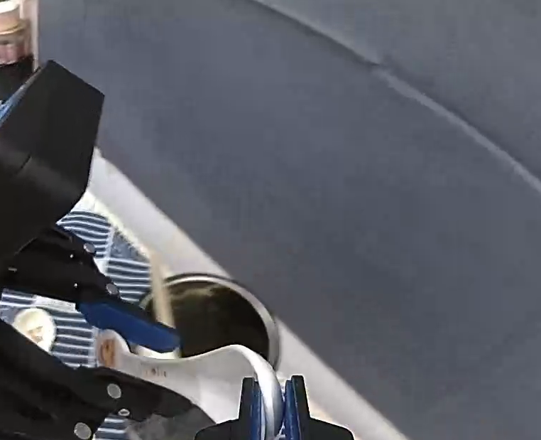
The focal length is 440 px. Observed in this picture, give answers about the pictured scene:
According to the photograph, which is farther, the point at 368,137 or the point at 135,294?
the point at 135,294

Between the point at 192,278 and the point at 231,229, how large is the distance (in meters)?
0.16

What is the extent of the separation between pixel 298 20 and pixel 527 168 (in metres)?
0.19

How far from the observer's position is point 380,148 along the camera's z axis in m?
0.31

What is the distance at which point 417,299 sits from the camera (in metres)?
0.34

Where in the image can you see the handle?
(236, 372)

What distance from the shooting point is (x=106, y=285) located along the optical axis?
8.22 inches

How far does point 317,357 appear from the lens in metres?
0.46

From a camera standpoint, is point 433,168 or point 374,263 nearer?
point 433,168

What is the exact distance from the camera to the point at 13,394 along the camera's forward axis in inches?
4.83

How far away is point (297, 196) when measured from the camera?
38.4cm

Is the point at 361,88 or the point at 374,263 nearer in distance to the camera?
the point at 361,88

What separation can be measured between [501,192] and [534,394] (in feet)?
0.56

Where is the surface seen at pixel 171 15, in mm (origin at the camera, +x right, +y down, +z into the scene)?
(-95, -205, 394)

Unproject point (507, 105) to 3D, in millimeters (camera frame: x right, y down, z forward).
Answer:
(144, -75, 235)

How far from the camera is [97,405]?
14.8 cm

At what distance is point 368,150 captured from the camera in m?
0.32

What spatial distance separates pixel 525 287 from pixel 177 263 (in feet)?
1.26
